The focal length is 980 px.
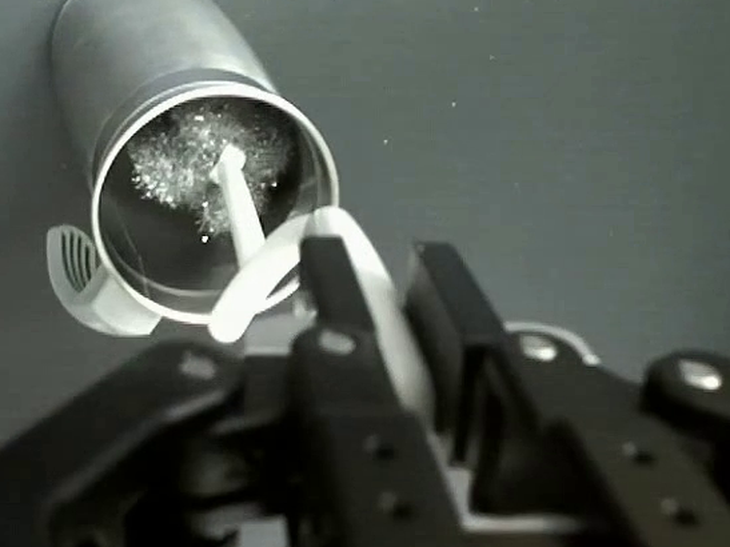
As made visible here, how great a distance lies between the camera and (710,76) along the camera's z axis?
0.647 meters

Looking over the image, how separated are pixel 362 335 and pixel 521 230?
20.92 inches

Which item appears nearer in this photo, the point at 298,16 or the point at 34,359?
the point at 298,16

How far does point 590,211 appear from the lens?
66.5 cm

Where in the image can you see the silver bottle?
(148, 27)

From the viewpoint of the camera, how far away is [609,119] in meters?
0.638

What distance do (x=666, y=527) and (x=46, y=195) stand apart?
0.494m

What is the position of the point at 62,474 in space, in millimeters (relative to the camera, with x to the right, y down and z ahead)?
(-31, 20, 97)

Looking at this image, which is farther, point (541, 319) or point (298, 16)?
point (541, 319)

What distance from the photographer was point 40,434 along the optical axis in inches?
4.10

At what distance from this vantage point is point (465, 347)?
140 millimetres

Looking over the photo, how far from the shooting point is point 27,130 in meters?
0.517

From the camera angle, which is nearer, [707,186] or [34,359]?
[34,359]

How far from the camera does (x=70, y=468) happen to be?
98mm

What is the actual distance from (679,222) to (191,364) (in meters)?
0.617

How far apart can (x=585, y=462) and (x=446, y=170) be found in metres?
0.520

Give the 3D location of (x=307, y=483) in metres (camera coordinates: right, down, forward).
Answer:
(-0.007, 0.023, 0.110)

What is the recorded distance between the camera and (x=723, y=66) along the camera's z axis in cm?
64.6
